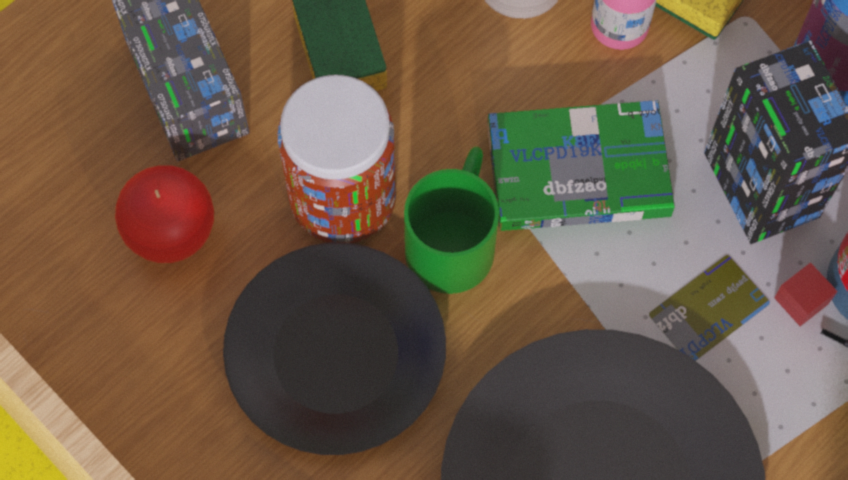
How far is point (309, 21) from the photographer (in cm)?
143.0

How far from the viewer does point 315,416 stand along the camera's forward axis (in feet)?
4.386

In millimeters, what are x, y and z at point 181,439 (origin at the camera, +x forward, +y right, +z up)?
(1336, -191, -157)

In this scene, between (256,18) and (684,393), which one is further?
(256,18)

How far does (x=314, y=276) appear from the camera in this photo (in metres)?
1.375

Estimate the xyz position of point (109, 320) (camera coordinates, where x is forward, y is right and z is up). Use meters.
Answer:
(1.373, -0.254, -0.065)

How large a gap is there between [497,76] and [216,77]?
0.246m

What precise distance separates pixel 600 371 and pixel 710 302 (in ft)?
0.366

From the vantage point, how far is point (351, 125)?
1.278 metres

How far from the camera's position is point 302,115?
1281 mm

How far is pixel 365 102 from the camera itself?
1.285 meters

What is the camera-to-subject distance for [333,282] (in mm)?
1376

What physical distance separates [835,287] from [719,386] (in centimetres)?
13.0

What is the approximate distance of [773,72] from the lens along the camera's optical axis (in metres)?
1.280

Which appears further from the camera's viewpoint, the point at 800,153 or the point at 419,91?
the point at 419,91

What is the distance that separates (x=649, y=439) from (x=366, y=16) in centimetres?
42.4
